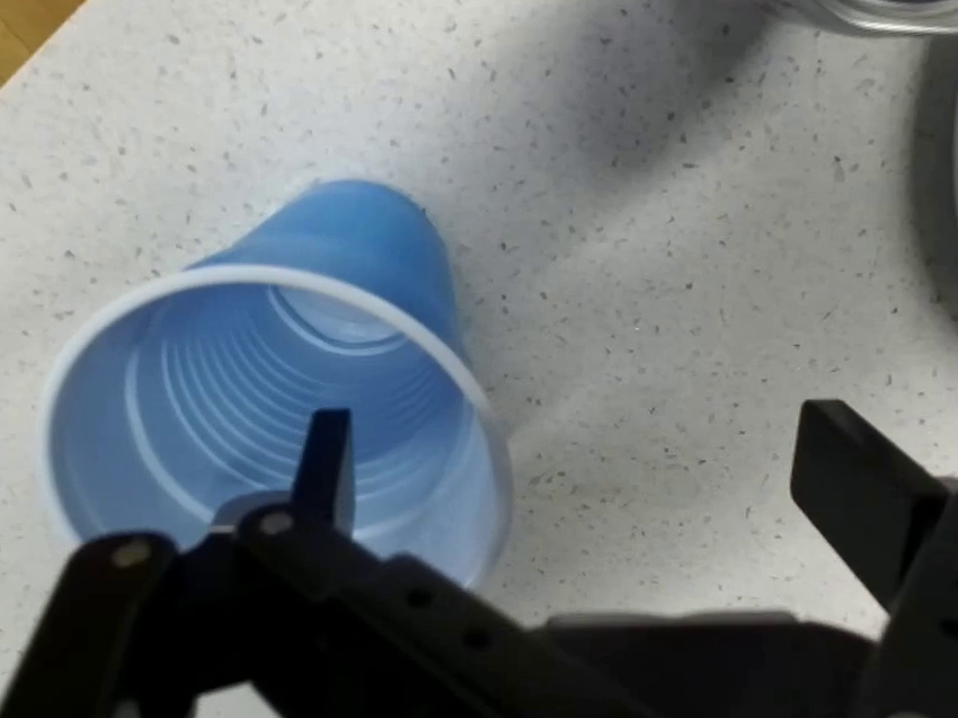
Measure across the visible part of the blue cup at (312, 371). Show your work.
Physical size ≈ 7.4 cm
Endpoints: (69, 343), (483, 391)
Apparent size = √((483 − 69)² + (391 − 343)²) = 417 px
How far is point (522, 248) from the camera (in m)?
0.259
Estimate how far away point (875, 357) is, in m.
0.269
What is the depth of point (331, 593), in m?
0.093
